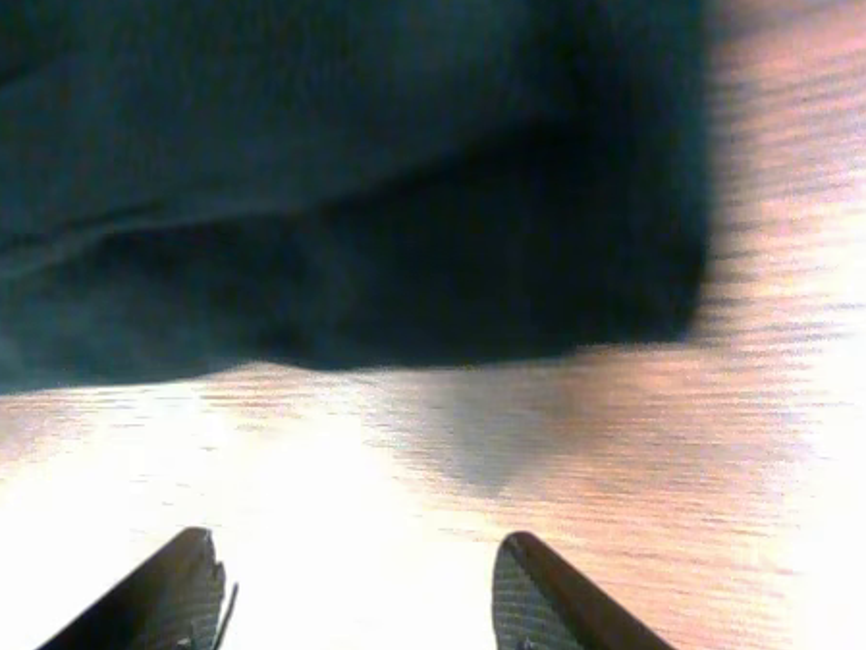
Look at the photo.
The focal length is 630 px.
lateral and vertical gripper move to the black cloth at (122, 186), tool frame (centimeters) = 3.4 left, 5.2 up
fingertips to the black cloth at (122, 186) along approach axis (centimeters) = 2.0
